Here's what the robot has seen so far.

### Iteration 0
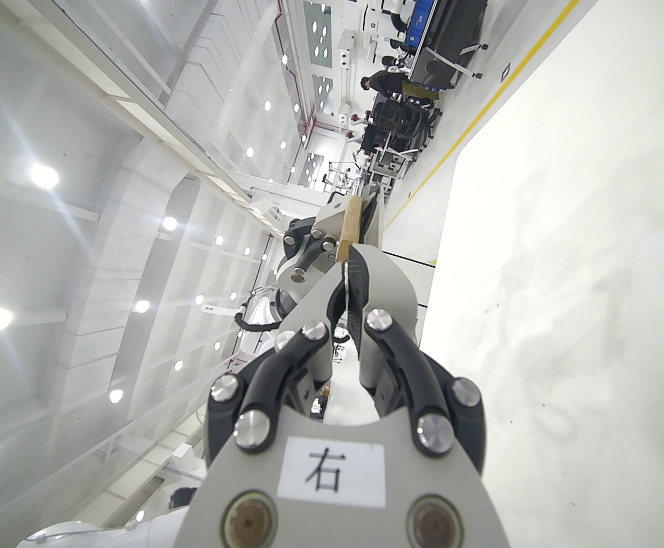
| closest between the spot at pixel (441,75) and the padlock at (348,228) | padlock at (348,228) |
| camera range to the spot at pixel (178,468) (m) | 4.14 |
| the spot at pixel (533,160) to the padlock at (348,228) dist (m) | 0.30 |

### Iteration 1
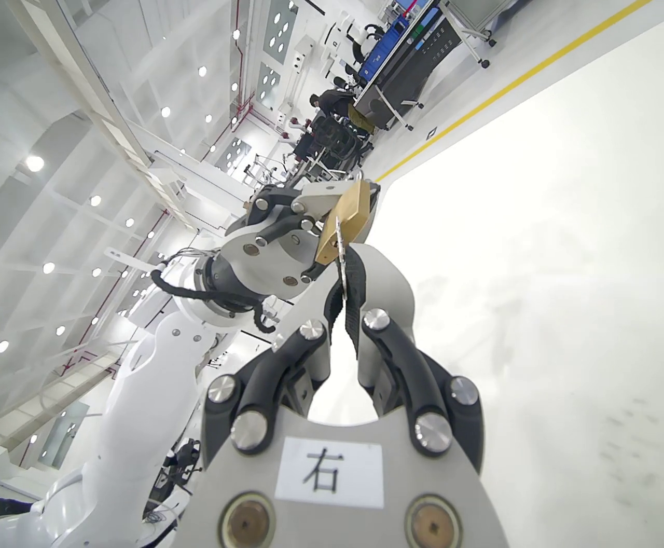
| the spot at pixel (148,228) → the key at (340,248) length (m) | 6.91 |
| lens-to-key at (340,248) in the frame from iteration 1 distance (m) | 0.12 |
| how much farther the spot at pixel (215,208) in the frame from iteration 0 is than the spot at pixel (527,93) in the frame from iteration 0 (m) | 4.37 |
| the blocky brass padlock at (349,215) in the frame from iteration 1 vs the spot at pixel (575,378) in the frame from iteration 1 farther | spot at pixel (575,378) in the frame from iteration 1 |
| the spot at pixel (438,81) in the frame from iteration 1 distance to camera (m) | 2.84 |
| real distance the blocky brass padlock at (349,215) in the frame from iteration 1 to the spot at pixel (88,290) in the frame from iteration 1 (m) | 6.49 |
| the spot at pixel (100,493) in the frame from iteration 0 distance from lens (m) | 3.13 |
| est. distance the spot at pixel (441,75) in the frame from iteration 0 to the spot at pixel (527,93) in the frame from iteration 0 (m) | 3.72 |
